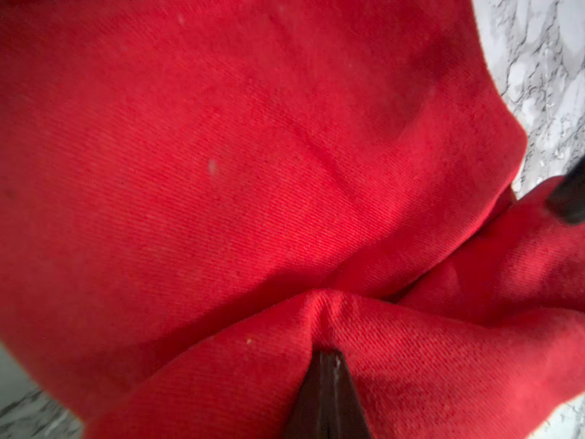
Q: what is distance of the red cloth near (229, 171) to the camera
Reply in plain English.
A: It's roughly 9.2 cm from the lens.
Q: depth from camera for the point at (372, 372)
Reply in plain English.
A: 7.5 cm from the camera.
Q: Figure out whether the point at (405, 139) or the point at (118, 137) is nearer the camera. Reply in plain English.
A: Looks like the point at (118, 137).
